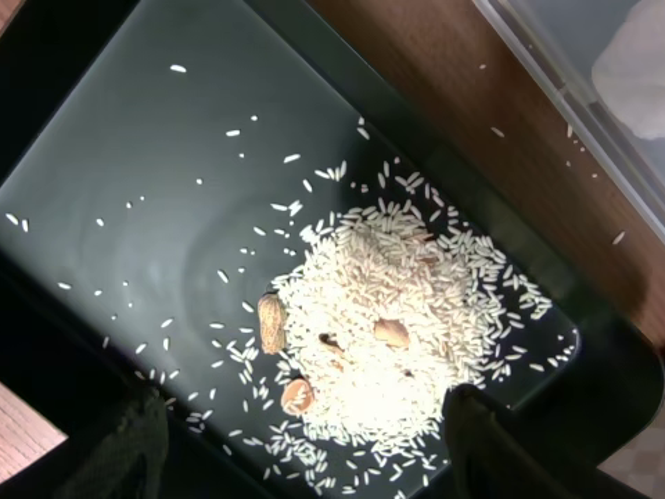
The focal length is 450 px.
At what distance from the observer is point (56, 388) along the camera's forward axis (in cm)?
18.3

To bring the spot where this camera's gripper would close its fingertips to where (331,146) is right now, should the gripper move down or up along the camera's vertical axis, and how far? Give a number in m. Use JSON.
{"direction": "up", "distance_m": 0.078}

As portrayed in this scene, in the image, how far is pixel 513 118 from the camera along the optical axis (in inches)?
7.64

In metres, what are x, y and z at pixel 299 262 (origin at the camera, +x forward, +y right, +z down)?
(0.202, -0.015, 0.006)

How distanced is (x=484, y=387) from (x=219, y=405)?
127 millimetres

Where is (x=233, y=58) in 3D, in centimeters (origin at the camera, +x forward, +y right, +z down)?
(18.5, -4.2, -7.9)

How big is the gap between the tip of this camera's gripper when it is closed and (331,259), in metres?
0.108

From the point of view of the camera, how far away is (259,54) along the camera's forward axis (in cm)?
18.4

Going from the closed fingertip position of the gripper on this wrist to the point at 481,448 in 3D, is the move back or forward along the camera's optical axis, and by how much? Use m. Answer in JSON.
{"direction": "back", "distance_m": 0.021}

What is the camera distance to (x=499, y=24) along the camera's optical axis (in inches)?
7.25

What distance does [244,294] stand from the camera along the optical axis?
0.204 m

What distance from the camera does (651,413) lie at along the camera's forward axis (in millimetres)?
176

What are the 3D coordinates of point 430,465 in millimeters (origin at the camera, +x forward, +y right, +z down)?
(225, 48, 106)

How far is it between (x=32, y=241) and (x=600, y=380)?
0.263 meters

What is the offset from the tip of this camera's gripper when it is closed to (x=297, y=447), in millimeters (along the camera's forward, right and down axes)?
(126, -10, 64)

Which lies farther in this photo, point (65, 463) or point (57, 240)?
point (57, 240)

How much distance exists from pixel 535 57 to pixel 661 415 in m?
0.175

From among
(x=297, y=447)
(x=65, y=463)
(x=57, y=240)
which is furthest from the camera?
(x=297, y=447)

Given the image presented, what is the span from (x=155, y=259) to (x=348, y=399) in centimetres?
11.0

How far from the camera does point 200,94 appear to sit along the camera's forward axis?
187mm

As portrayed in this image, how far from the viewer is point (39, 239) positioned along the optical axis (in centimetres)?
19.8

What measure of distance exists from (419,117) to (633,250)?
4.77 inches

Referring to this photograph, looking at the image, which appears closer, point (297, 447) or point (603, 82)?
point (603, 82)

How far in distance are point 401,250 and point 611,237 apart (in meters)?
0.093

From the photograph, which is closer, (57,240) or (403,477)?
(57,240)

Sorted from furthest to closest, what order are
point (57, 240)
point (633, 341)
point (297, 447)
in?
point (297, 447) > point (57, 240) > point (633, 341)

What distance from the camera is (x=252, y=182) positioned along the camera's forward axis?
194 millimetres
